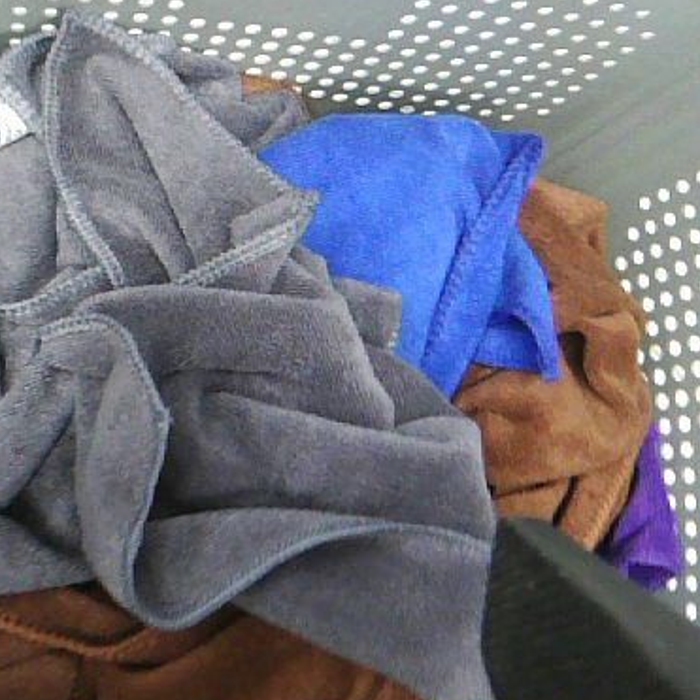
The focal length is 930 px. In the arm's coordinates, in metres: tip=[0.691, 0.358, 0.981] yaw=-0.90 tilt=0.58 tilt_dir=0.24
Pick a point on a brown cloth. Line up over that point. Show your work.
Brown cloth: at (561, 404)
Where the gripper would land: (52, 529)
Gap right in the image ≈ 0.180 m
Gap up in the image ≈ 0.046 m
Image right, in the arm's axes = (cos(yaw), sin(yaw)) = (cos(-0.90), sin(-0.90)) = (0.622, -0.783)
Image up, in the arm's axes = (-sin(yaw), cos(yaw)) = (0.783, 0.622)
Move = gap right × image right + gap up × image up = 0.180 × (0.622, -0.783) + 0.046 × (0.783, 0.622) = (0.148, -0.112) m
Target = tip + move = (0.691, 0.358) + (0.148, -0.112) = (0.839, 0.246) m
Distance to move = √(0.148² + (-0.112)²) = 0.186 m
Lined up already (within 0.02 m)? 0.186 ≥ 0.02, so no
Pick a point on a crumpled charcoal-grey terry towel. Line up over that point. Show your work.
Crumpled charcoal-grey terry towel: at (183, 368)
Where the gripper would land: (52, 529)
Gap right in the image ≈ 0.040 m
Gap up in the image ≈ 0.052 m
Image right, in the arm's axes = (cos(yaw), sin(yaw)) = (cos(-0.90), sin(-0.90)) = (0.622, -0.783)
Image up, in the arm's axes = (-sin(yaw), cos(yaw)) = (0.783, 0.622)
Move = gap right × image right + gap up × image up = 0.040 × (0.622, -0.783) + 0.052 × (0.783, 0.622) = (0.066, 0.001) m
Target = tip + move = (0.691, 0.358) + (0.066, 0.001) = (0.757, 0.359) m
Distance to move = √(0.066² + 0.001²) = 0.066 m
Lined up already (within 0.02 m)? 0.066 ≥ 0.02, so no
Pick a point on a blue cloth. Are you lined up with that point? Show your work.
Blue cloth: at (410, 217)
Where the gripper would land: (52, 529)
Gap right in the image ≈ 0.126 m
Gap up in the image ≈ 0.113 m
Image right, in the arm's axes = (cos(yaw), sin(yaw)) = (cos(-0.90), sin(-0.90)) = (0.622, -0.783)
Image up, in the arm's axes = (-sin(yaw), cos(yaw)) = (0.783, 0.622)
Move = gap right × image right + gap up × image up = 0.126 × (0.622, -0.783) + 0.113 × (0.783, 0.622) = (0.167, -0.028) m
Target = tip + move = (0.691, 0.358) + (0.167, -0.028) = (0.858, 0.330) m
Distance to move = √(0.167² + (-0.028)²) = 0.169 m
Lined up (within 0.02 m)? 0.169 ≥ 0.02, so no
